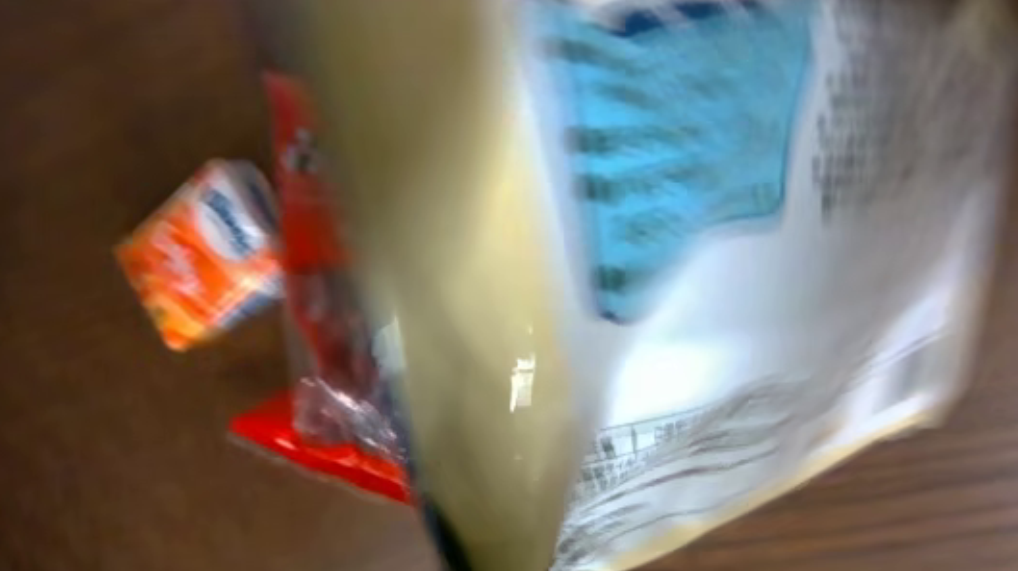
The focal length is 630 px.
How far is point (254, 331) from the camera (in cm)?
29.3
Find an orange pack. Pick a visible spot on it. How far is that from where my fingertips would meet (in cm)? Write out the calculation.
Where the fingertips would meet: pixel (497, 566), depth ~ 9.5 cm
Orange pack: pixel (197, 256), depth ~ 26.5 cm
Ahead = object depth - fingertip depth = 26.5 - 9.5 = 17.0 cm
Right of the fingertips ~ -12.9 cm
Down from the fingertips ~ -7.1 cm
Total distance = sqrt(ahead**2 + right**2 + down**2) = sqrt(17.0**2 + (-12.9)**2 + (-7.1)**2) = 22.5 cm
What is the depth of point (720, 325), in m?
0.220
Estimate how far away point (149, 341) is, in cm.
31.2
